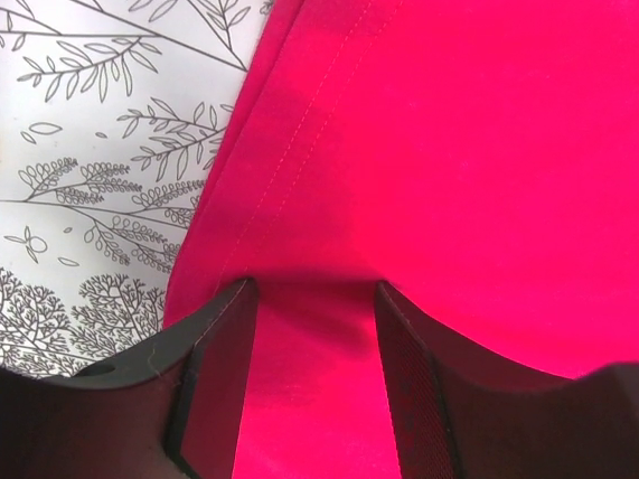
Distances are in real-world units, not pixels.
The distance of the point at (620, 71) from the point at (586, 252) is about 2.2 inches.
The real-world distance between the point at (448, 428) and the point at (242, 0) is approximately 4.4 inches.
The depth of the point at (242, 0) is 4.6 inches.
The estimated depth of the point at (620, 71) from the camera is 4.8 inches.
